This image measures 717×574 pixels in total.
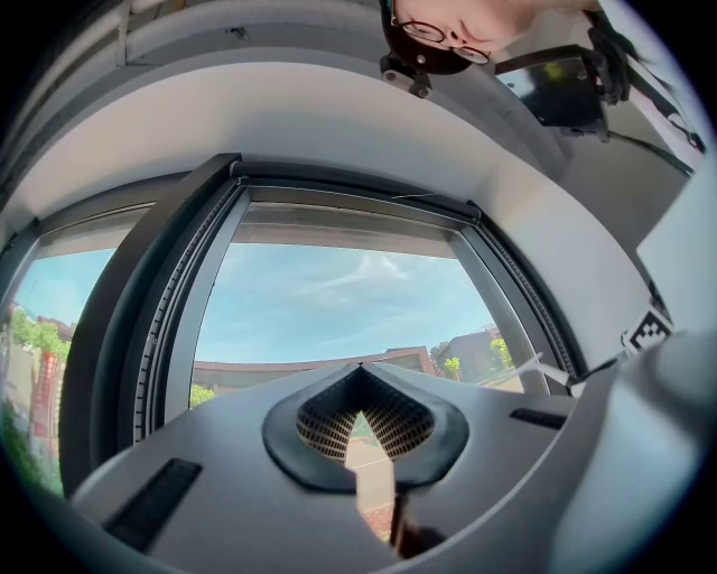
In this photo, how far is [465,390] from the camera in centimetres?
6.0

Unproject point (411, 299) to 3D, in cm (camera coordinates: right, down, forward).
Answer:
(16.3, 5.1, 48.1)

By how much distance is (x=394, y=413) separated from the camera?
0.237 ft

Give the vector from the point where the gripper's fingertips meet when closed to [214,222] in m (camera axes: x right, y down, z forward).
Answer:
(-0.260, -0.160, 0.131)

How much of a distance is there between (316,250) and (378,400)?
431mm

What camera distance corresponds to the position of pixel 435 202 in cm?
47.5

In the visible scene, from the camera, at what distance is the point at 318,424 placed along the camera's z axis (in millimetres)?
67

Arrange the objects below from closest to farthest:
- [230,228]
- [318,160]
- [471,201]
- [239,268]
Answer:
[230,228], [239,268], [318,160], [471,201]

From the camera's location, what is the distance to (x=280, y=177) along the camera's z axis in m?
0.345

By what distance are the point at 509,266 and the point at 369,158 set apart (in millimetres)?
558

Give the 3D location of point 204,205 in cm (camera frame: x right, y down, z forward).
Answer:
(-27.8, -14.1, 23.4)

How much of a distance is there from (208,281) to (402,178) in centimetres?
60.0

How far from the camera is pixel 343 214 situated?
0.511 meters

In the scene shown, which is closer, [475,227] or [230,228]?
[230,228]

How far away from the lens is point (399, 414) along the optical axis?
0.227 ft

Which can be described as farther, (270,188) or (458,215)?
(458,215)

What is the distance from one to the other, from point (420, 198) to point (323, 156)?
0.310 metres

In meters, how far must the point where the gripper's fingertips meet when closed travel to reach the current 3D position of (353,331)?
0.285

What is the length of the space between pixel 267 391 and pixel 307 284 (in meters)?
0.358

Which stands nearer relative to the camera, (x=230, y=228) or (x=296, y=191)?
(x=230, y=228)

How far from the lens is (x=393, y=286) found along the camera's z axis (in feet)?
1.596

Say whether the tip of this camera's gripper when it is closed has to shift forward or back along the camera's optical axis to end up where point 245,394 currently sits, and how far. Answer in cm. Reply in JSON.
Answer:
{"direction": "back", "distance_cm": 5.0}

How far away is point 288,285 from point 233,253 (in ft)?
0.543

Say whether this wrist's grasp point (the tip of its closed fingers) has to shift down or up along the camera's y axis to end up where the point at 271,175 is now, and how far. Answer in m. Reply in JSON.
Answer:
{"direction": "up", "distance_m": 0.305}

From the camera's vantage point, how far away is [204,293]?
0.215 m

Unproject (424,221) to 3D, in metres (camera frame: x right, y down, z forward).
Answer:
(0.246, -0.222, 0.572)

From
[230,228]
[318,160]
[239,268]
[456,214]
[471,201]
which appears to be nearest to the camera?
[230,228]
